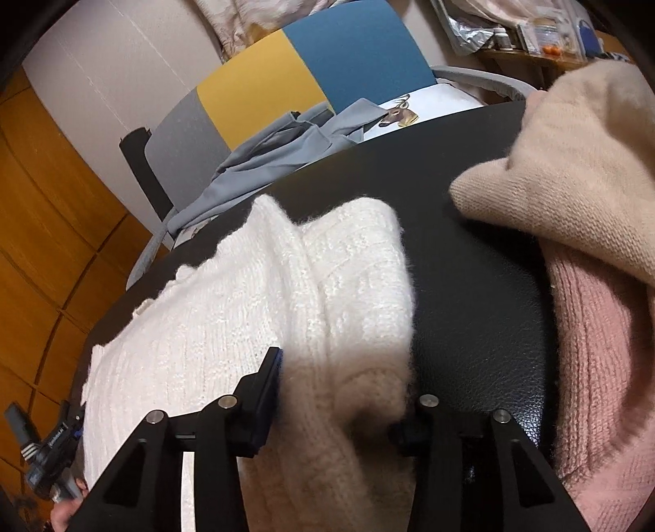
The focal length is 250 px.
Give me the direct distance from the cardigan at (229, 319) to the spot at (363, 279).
~89 mm

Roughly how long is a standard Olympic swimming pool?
An Olympic swimming pool is 50 metres long.

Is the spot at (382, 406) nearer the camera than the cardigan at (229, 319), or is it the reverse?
the spot at (382, 406)

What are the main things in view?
Knitted garments, a dark padded surface, a chair, wood panelling, black gripper jaws

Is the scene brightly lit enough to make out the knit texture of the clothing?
Yes, it's clear enough

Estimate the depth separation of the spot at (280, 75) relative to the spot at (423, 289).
~455 mm

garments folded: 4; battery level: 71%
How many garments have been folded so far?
4 garments have been folded so far.

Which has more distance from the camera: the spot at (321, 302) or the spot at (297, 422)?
the spot at (321, 302)

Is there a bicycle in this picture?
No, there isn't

